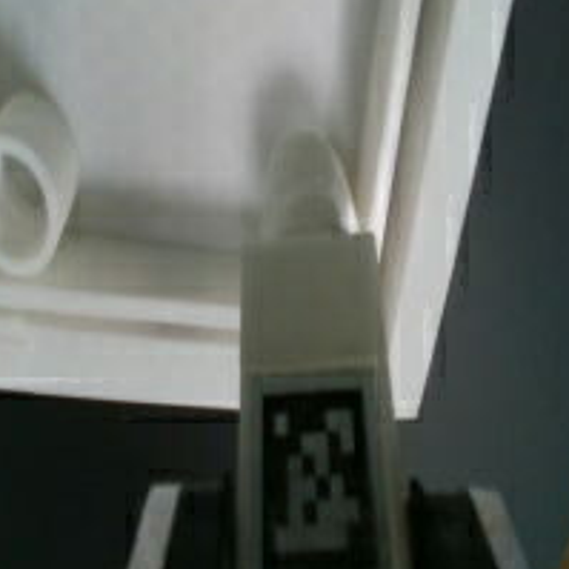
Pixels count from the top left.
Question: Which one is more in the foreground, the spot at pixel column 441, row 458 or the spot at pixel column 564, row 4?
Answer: the spot at pixel column 564, row 4

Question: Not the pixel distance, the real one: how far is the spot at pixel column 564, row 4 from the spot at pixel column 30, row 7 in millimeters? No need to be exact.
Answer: approximately 207 millimetres

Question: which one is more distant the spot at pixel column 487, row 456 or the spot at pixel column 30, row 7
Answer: the spot at pixel column 487, row 456

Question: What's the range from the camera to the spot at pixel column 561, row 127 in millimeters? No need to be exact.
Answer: approximately 198 millimetres

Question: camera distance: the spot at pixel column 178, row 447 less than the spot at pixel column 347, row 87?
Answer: no

